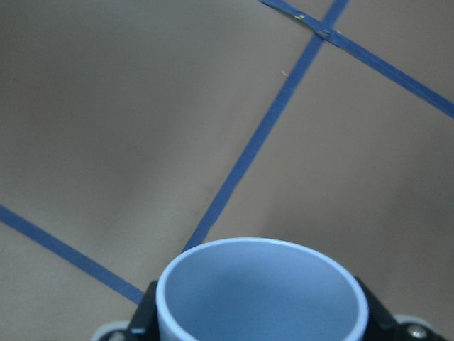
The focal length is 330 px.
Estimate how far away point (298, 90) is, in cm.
25.0
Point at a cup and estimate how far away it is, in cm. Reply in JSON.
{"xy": [261, 298], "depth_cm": 16.2}
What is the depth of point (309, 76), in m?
0.250
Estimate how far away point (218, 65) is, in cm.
24.9
